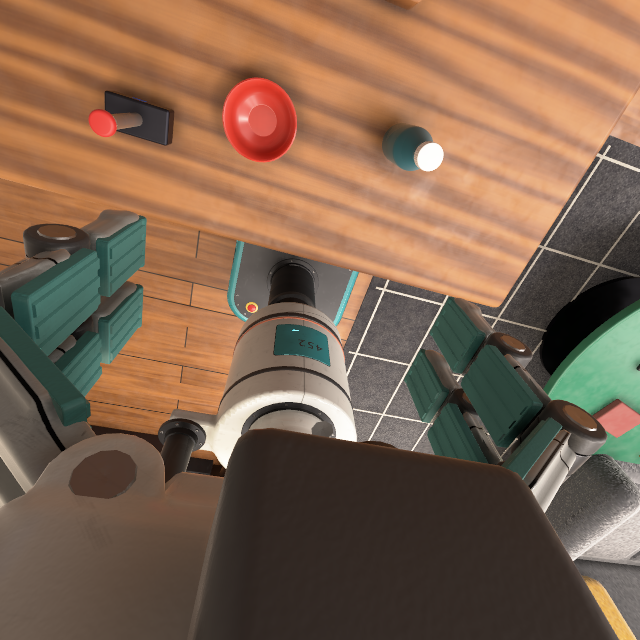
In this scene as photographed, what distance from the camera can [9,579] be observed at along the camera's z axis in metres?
0.04

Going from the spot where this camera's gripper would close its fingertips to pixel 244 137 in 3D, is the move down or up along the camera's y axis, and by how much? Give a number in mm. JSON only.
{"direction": "up", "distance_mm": 288}

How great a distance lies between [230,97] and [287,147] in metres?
0.10

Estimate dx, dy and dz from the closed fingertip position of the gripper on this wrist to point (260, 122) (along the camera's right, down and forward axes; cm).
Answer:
(-8.4, -31.0, 41.6)

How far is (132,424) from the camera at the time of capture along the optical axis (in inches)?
78.38

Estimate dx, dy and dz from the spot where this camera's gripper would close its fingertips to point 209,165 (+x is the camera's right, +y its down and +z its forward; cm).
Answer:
(-17.7, -25.8, 45.2)

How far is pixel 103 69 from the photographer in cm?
52.6

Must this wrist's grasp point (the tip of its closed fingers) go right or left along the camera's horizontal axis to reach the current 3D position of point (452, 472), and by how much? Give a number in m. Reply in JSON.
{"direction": "right", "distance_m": 0.024}

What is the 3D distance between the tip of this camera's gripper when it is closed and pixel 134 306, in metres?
0.06

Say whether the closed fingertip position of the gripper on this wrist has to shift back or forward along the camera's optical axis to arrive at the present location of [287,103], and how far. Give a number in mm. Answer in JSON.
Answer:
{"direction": "forward", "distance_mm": 378}

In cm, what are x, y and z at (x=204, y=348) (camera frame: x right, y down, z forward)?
(-56.6, 14.0, 173.9)

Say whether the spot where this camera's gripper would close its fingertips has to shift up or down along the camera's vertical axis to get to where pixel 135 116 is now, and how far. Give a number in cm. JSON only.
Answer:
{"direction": "up", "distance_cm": 28.5}

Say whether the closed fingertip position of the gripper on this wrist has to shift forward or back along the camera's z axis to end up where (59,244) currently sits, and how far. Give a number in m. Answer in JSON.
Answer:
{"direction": "back", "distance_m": 0.057}

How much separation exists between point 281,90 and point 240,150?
103mm

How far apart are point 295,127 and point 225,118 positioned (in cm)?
10.4

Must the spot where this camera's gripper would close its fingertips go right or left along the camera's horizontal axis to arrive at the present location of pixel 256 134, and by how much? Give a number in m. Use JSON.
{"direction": "left", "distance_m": 0.092}

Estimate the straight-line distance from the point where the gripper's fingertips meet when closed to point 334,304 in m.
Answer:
1.26

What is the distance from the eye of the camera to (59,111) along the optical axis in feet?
1.81

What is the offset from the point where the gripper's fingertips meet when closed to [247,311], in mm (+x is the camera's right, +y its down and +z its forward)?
(-277, -30, 1260)

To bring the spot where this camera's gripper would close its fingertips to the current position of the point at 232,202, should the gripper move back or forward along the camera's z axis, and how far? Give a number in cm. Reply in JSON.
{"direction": "forward", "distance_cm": 48.5}
